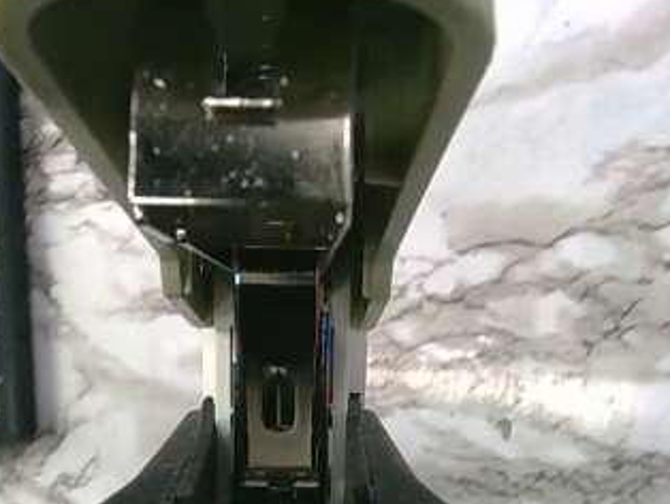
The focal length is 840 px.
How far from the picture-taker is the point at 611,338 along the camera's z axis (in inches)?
11.86

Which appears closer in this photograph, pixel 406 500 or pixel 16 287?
pixel 406 500

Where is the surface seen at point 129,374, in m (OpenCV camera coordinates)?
(-0.099, 0.059, 0.398)

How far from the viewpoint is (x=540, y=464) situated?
0.985 ft

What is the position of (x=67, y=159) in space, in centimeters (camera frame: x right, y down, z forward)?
(-14.5, -4.9, 45.4)

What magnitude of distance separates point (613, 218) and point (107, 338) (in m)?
0.242

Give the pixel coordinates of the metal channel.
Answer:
(278,445)

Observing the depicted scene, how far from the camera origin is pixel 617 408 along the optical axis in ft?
0.963

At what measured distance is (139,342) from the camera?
0.400 m

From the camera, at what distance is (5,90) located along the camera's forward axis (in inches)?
18.30

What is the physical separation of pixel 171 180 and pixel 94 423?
0.347 m

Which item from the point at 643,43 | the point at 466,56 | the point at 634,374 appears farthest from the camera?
the point at 643,43

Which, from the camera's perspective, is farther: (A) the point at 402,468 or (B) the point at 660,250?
(B) the point at 660,250

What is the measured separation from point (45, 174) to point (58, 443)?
0.148 meters

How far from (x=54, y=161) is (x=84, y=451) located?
0.161m

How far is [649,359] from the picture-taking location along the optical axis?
0.962 ft

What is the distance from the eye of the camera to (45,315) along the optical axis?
0.433m

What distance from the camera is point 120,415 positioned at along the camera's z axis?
394 mm
